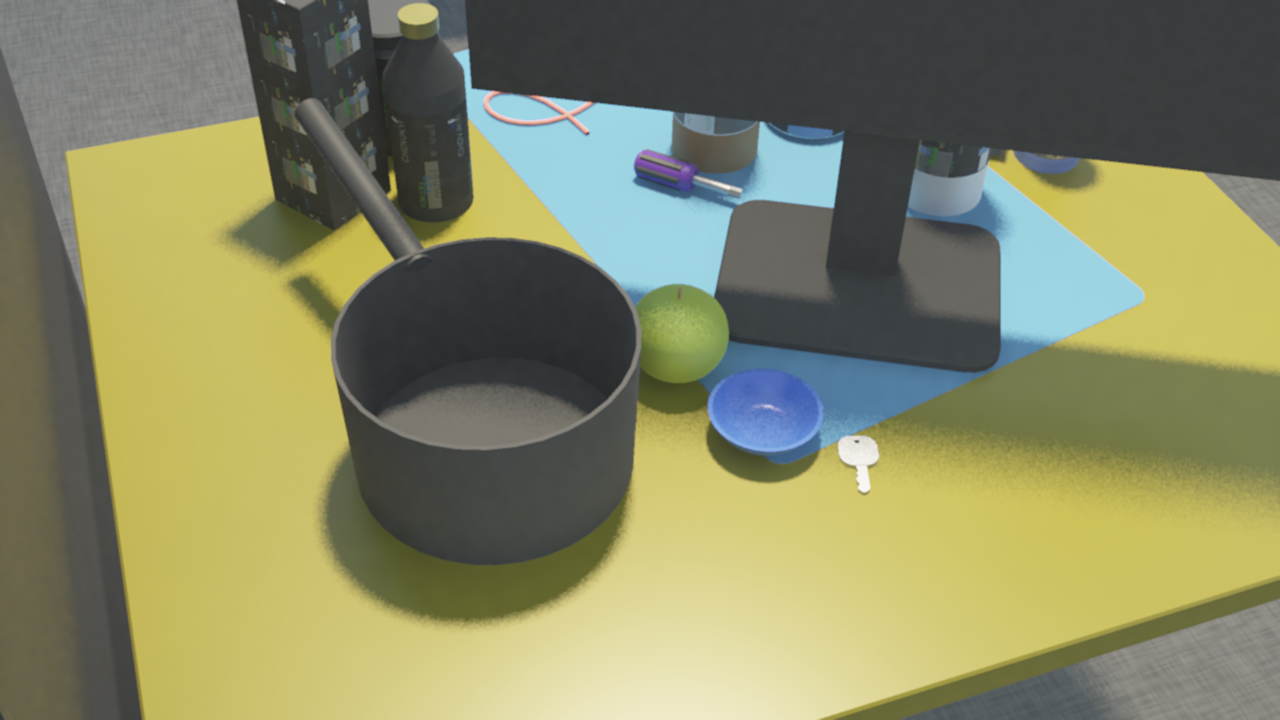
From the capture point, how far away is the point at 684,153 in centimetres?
127.8

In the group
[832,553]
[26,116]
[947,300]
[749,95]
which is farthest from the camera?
[26,116]

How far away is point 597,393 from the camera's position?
1.08 meters

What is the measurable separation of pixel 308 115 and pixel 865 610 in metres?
0.53

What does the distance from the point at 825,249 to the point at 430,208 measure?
32.2 centimetres

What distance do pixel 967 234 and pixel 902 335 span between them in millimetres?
139

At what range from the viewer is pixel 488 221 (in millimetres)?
1227

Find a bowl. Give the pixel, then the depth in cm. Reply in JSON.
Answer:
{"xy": [765, 411], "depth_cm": 107.0}

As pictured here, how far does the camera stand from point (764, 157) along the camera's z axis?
129.6 cm

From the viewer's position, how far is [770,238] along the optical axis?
1201 millimetres

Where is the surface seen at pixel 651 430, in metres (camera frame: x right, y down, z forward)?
(0.008, 0.050, 1.061)

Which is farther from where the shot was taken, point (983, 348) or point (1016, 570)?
point (983, 348)

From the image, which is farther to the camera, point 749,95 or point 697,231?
point 697,231

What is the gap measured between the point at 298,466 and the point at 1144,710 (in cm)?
115.6

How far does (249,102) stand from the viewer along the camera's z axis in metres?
2.62

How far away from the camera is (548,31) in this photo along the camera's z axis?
1.06m

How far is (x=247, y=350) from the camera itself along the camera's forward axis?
43.80 inches

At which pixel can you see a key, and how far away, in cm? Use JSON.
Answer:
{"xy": [859, 457], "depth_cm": 104.2}

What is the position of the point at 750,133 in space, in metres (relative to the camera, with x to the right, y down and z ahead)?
(0.094, -0.192, 1.264)
